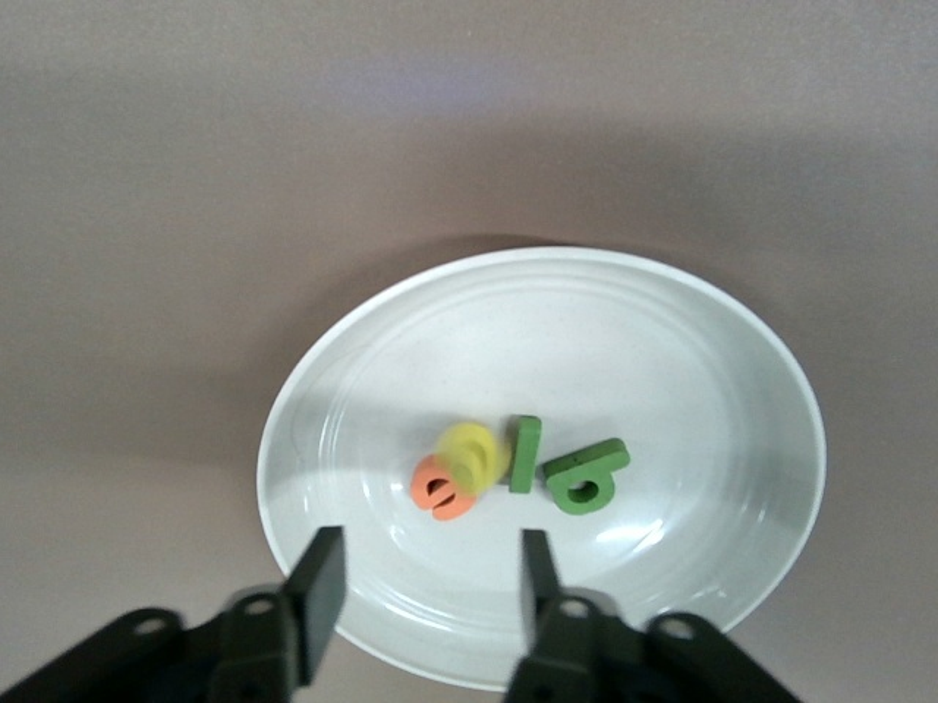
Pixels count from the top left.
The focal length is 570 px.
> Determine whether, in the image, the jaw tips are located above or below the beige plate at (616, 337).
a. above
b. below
b.
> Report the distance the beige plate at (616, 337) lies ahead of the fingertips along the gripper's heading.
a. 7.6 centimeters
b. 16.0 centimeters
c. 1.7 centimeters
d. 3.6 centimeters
d.
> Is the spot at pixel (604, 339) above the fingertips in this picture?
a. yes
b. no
a.
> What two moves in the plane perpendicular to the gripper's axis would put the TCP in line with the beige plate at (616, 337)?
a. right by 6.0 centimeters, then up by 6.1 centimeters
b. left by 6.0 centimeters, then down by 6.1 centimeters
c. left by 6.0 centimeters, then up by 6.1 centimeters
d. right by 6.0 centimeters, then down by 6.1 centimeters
a.
